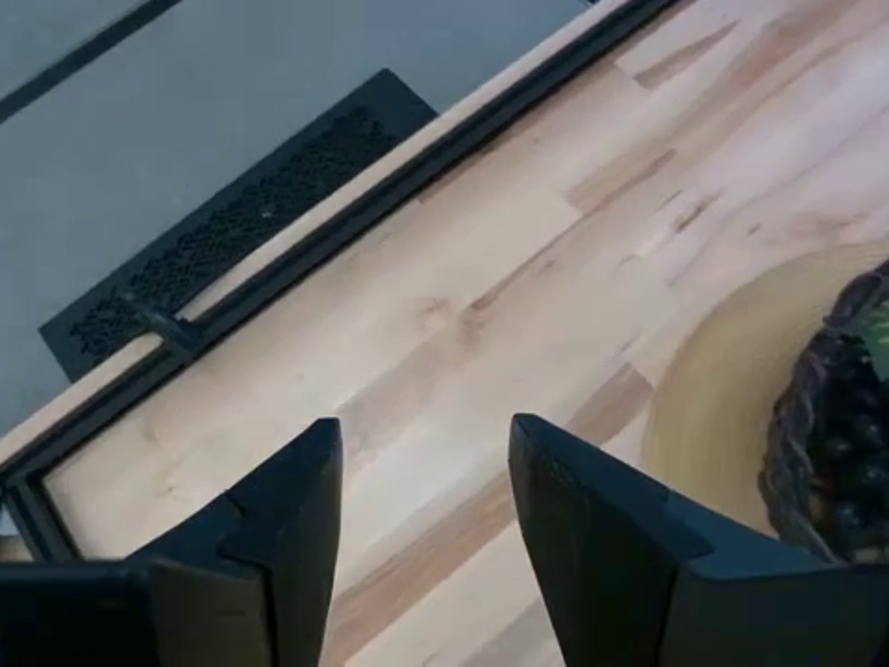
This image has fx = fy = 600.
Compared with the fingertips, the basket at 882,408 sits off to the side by 27 centimetres right.
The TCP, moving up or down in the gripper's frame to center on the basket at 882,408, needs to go 9 centimetres down.
